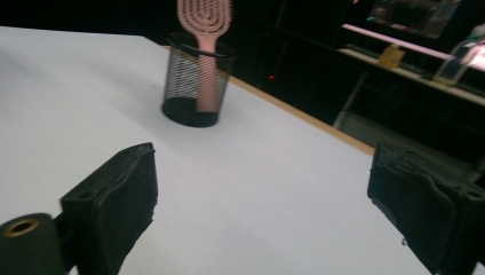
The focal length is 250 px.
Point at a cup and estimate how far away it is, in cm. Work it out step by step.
Pixel: (197, 86)
Edge pixels: (181, 123), (201, 50)
Size in the image = √((201 - 181)² + (123 - 50)²) = 76 px
Actual size ≈ 9.5 cm
Depth = focal length × actual size / size in the image = 250 × 9.5 / 76 = 31.2 cm
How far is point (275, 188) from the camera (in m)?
0.266
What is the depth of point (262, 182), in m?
0.269
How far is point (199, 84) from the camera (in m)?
0.301
